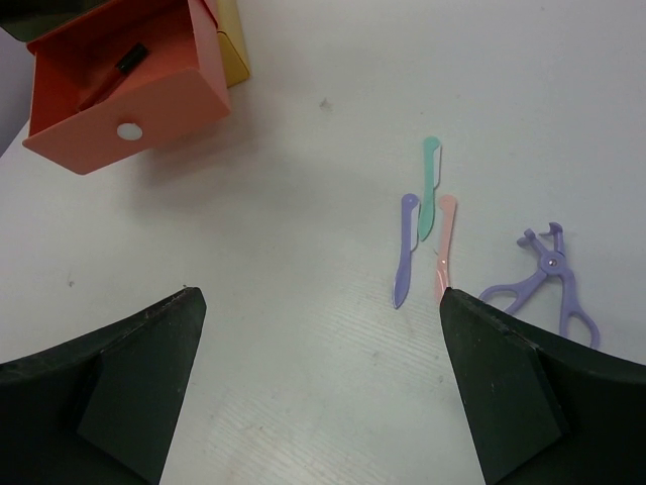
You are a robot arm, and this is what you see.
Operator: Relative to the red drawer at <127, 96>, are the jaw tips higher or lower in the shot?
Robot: Lower
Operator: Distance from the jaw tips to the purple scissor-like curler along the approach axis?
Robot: Roughly 3.9 in
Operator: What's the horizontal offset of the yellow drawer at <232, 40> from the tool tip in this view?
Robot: 4.0 in left
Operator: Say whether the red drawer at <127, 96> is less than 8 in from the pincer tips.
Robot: Nope
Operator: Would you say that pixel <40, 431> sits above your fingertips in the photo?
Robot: Nope
